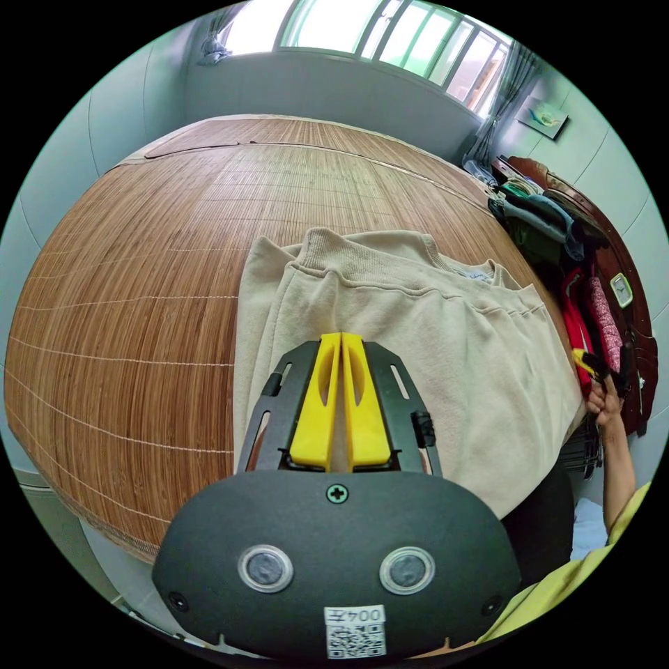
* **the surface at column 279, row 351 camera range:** 14.7 cm
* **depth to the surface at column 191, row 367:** 14.1 cm
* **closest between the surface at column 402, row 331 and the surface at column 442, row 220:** The surface at column 402, row 331
